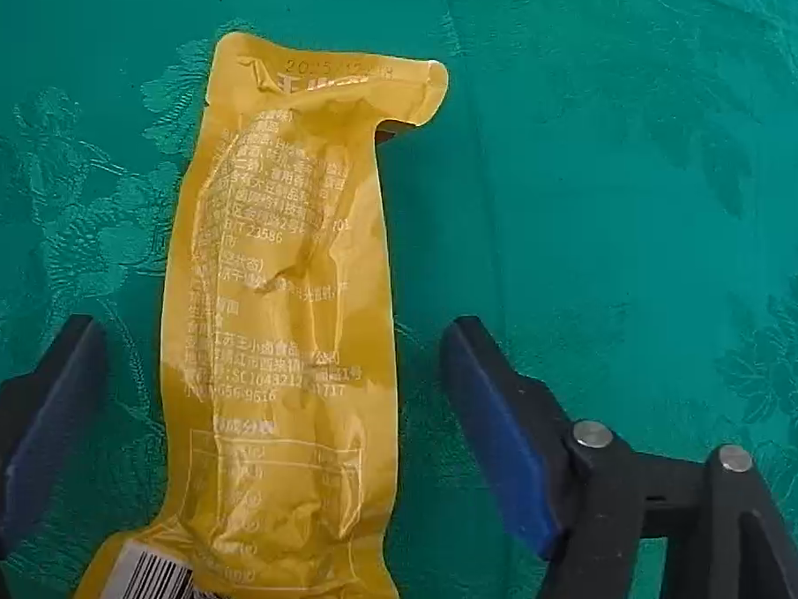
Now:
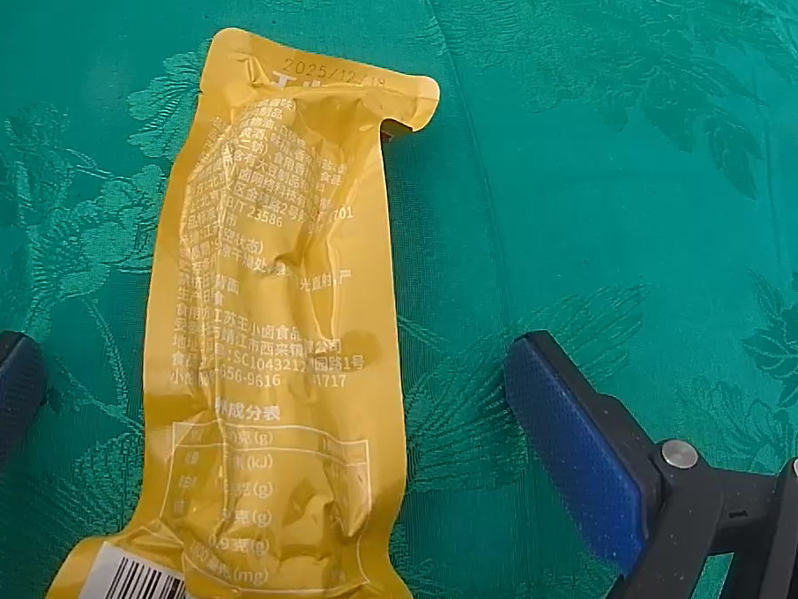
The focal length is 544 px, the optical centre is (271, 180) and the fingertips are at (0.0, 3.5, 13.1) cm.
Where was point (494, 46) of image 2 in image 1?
[505, 47]
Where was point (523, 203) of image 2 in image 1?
[523, 212]
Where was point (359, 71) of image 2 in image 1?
[366, 63]
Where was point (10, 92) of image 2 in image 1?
[17, 74]
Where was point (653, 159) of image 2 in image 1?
[649, 173]
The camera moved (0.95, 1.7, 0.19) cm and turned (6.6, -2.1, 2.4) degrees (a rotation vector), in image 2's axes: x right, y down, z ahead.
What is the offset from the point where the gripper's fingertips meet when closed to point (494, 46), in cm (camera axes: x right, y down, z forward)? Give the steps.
Same point in image 1: (505, 47)
Lens distortion: noticeable, but triangulation still works here
Without the rotation = (505, 47) rotated by (-6.6, 2.1, -2.4) degrees = (519, 100)
Parallax in y = 100 − 46 = 54 px
Pixels from centre = 100 − 180 = -80 px
Depth = (focal length × move down − pixels from centre × move ahead) / parallax = (544 × 1.7 − (-80) × 0.19) / 54 = (924.8 − (-15.2)) / 54 = 940 / 54 = 17.4 cm
Right of the camera ≈ 7.8 cm
Down from the camera ≈ -4.7 cm
Offset = (right, down, depth) − fingertips = (7.8, -4.7, 17.4) − (0.0, 3.5, 13.1) = (7.8, -8.2, 4.3) cm
Would closing now pinch that exact spot? no
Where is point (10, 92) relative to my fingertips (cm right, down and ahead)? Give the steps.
Same point in image 1: (17, 74)
Lens distortion: noticeable, but triangulation still works here
Without the rotation = (17, 74) rotated by (-6.6, 2.1, -2.4) degrees = (42, 149)
Parallax in y = 149 − 92 = 57 px
Pixels from centre = 149 − 180 = -31 px
Depth = (focal length × move down − pixels from centre × move ahead) / parallax = (544 × 1.7 − (-31) × 0.19) / 57 = (924.8 − (-5.89)) / 57 = 930.69 / 57 = 16.3 cm
Right of the camera ≈ -8.6 cm
Down from the camera ≈ -2.9 cm
Offset = (right, down, depth) − fingertips = (-8.6, -2.9, 16.3) − (0.0, 3.5, 13.1) = (-8.6, -6.4, 3.2) cm
Would closing now pinch that exact spot? no
